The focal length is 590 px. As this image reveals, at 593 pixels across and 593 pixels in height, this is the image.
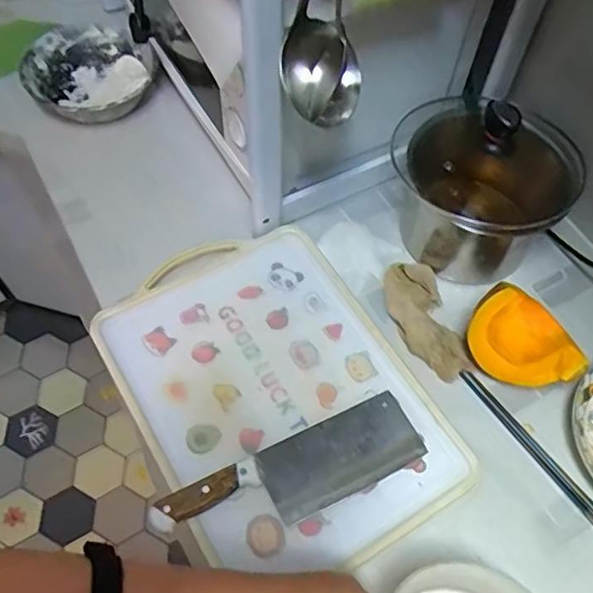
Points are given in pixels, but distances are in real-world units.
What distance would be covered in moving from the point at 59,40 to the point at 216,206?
0.369 m

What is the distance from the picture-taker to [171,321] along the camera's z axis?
2.246 ft

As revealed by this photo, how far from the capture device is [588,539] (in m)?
0.576

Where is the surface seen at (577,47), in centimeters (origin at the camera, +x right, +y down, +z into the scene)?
(37.3, -32.8, 79.8)

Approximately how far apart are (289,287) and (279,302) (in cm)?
2.5

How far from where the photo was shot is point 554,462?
0.620m

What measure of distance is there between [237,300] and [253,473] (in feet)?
0.695

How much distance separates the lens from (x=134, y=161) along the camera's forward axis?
1013mm

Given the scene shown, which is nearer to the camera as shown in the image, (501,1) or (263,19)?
(263,19)

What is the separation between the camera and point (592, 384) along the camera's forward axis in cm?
64.3

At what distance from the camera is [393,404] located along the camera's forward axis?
631 mm

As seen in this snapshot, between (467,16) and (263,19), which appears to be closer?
(263,19)

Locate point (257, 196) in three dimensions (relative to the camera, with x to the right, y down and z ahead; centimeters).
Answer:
(-4.6, -11.6, 70.6)

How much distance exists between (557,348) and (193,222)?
72.9cm

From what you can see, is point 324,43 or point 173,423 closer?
point 324,43

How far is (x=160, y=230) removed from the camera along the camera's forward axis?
3.800ft

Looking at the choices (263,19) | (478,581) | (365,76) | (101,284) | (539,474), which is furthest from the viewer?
(101,284)

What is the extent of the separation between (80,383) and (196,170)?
2.231ft

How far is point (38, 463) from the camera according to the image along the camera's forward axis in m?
1.307

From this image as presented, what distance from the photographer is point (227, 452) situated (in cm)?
60.3

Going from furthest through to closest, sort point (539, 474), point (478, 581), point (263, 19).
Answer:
point (539, 474)
point (263, 19)
point (478, 581)

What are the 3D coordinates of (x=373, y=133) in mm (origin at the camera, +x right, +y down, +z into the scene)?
(99, -207, 768)

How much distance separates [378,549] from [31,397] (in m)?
1.090
